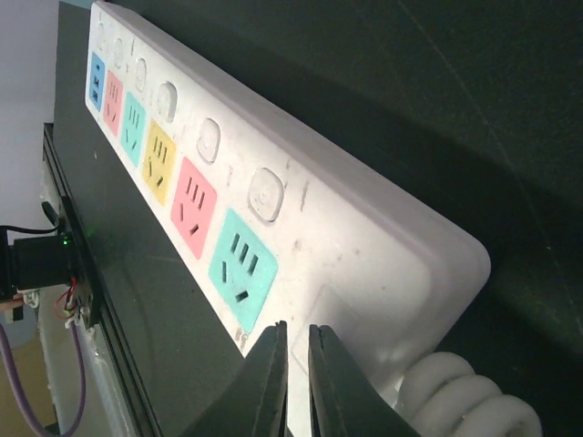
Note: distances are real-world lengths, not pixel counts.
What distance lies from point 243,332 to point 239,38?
135 mm

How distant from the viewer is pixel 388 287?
0.081m

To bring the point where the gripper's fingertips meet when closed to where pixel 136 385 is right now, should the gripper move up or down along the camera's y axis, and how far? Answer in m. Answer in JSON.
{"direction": "down", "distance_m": 0.120}

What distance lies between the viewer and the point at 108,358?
382 millimetres

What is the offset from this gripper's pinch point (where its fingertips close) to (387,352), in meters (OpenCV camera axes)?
(0.020, -0.002, -0.013)

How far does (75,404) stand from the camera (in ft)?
1.889

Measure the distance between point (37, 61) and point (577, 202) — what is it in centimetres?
72.2

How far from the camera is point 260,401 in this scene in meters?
0.057

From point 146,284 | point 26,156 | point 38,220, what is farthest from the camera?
point 38,220

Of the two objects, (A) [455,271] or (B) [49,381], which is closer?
(A) [455,271]

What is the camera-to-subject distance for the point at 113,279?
1.182ft

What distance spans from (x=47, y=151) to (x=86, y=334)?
1.152 feet

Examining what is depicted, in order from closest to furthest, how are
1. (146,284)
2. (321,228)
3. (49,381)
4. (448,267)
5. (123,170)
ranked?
(448,267), (321,228), (146,284), (123,170), (49,381)

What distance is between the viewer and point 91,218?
41.4cm

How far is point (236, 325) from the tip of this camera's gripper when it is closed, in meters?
0.041

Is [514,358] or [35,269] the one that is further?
[35,269]

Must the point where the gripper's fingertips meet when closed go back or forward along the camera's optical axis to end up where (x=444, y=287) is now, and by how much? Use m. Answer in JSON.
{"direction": "back", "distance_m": 0.021}

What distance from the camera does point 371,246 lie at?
84 mm

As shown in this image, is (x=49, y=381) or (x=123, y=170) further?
(x=49, y=381)

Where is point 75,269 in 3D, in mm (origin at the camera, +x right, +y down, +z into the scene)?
(-260, 62, 433)

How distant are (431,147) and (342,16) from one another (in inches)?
2.30

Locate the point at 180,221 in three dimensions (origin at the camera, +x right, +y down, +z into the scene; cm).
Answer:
(-4.8, 0.1, 16.0)

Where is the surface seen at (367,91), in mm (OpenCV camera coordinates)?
(26, -42, 117)

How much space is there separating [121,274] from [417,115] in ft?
1.035

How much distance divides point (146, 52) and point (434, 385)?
0.619ft

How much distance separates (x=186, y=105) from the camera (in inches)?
5.87

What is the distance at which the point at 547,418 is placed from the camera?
0.085 metres
